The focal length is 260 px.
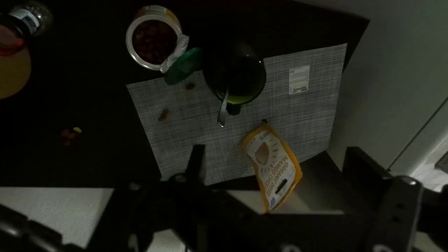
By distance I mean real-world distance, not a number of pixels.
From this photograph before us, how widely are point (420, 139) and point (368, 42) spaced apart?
223 mm

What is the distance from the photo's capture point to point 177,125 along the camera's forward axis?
56.0 centimetres

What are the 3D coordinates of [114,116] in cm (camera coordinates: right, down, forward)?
(-22.7, -2.1, 52.2)

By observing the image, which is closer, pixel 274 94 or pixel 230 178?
pixel 274 94

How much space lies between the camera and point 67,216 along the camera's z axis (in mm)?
566

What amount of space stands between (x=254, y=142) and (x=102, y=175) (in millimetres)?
366

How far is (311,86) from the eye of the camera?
563mm

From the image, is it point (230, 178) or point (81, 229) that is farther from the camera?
point (230, 178)

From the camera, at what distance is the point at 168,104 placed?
52.5cm

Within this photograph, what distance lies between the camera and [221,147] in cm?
62.3

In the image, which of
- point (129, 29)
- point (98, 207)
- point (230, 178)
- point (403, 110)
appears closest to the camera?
point (129, 29)

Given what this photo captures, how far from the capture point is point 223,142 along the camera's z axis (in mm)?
613

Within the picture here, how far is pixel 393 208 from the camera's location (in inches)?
3.54

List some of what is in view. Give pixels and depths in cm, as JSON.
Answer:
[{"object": "dried mango bag", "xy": [274, 168], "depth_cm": 52.8}]

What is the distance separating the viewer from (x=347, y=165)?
15.6 cm

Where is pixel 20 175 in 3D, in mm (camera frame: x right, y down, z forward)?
(-455, 108, 569)

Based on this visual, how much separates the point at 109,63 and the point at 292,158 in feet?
1.26

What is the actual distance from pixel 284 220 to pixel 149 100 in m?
0.46
